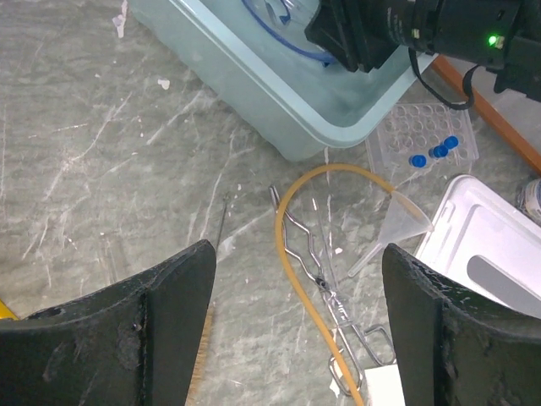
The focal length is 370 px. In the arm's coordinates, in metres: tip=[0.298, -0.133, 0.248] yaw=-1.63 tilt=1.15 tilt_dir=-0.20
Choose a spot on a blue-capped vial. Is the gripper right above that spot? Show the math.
Blue-capped vial: at (417, 160)
Going straight down, the gripper lands at: (233, 275)
Offset right in the image ≈ 0.166 m
Offset up in the image ≈ 0.114 m
Image right, in the arm's axes = (cos(yaw), sin(yaw)) = (cos(-1.63), sin(-1.63)) = (-0.059, -0.998)
Image up, in the arm's axes = (-sin(yaw), cos(yaw)) = (0.998, -0.059)
Move = offset right × image right + offset up × image up = 0.166 × (-0.059, -0.998) + 0.114 × (0.998, -0.059) = (0.104, -0.172) m
New position = tip + move = (0.298, -0.133) + (0.104, -0.172) = (0.402, -0.305) m
Length of the move = √(0.104² + (-0.172)²) = 0.201 m
Lined up (within 0.02 m)? 0.201 ≥ 0.02, so no
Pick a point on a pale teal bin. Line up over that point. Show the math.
Pale teal bin: at (240, 65)
Going straight down, the gripper lands at: (233, 275)
Offset right in the image ≈ -0.020 m
Offset up in the image ≈ 0.140 m
Image right, in the arm's axes = (cos(yaw), sin(yaw)) = (cos(-1.63), sin(-1.63)) = (-0.059, -0.998)
Image up, in the arm's axes = (-sin(yaw), cos(yaw)) = (0.998, -0.059)
Move = offset right × image right + offset up × image up = -0.020 × (-0.059, -0.998) + 0.140 × (0.998, -0.059) = (0.141, 0.012) m
New position = tip + move = (0.298, -0.133) + (0.141, 0.012) = (0.439, -0.121) m
Length of the move = √(0.141² + 0.012²) = 0.142 m
Already lined up (within 0.02 m)? 0.142 ≥ 0.02, so no
